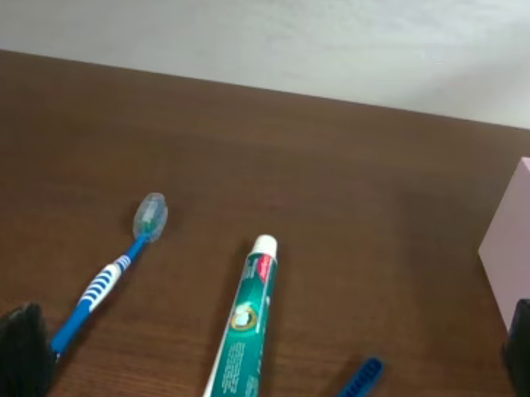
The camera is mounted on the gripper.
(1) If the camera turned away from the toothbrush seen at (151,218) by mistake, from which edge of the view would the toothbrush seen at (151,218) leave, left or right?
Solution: Left.
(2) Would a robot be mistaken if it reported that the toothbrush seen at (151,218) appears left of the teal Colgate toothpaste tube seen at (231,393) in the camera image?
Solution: No.
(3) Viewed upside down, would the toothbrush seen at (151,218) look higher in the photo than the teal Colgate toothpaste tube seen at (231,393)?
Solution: No.
